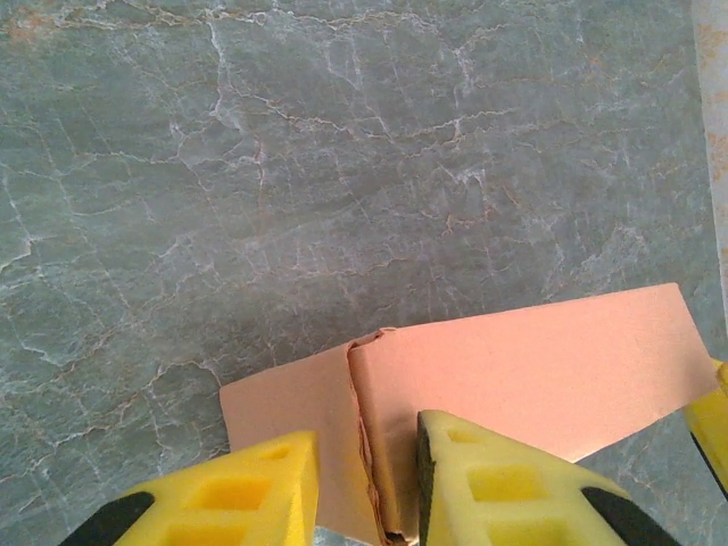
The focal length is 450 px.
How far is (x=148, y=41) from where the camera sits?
0.169 m

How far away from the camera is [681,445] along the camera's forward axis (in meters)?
0.371

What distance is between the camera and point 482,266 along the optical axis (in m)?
0.258

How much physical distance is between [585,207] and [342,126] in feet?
0.670

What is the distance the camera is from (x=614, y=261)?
337mm

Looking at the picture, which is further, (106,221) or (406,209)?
(406,209)

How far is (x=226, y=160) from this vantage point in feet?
0.594

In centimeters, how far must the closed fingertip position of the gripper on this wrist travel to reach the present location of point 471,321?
3.8

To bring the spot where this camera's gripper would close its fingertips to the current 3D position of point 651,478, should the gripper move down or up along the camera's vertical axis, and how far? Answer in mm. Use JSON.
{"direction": "down", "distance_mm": 122}

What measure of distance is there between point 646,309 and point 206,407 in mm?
162

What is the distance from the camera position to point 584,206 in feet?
1.055

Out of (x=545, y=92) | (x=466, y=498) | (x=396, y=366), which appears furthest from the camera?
(x=545, y=92)

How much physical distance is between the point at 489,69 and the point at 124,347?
0.255 m

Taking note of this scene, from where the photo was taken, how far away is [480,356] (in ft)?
0.351

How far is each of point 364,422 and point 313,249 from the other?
119mm

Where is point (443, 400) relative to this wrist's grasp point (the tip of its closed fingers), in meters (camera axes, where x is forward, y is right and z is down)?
(0.004, 0.017, -0.007)

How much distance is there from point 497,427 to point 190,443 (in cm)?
11.5

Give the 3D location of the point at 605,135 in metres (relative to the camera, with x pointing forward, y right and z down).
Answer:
(0.348, 0.194, -0.108)

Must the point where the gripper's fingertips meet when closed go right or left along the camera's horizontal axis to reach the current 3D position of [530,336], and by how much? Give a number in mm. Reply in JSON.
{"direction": "right", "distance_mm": 44}

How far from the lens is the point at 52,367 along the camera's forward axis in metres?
0.144

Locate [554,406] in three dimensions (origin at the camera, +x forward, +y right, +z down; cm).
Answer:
(11.5, 5.1, 3.4)

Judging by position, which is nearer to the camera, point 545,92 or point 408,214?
point 408,214

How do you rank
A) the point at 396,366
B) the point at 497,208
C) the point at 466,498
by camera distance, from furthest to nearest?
the point at 497,208 > the point at 396,366 > the point at 466,498

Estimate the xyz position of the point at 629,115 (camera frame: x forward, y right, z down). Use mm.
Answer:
(372, 228, -133)

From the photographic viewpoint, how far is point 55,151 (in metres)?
0.149

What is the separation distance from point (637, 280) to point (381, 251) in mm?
252
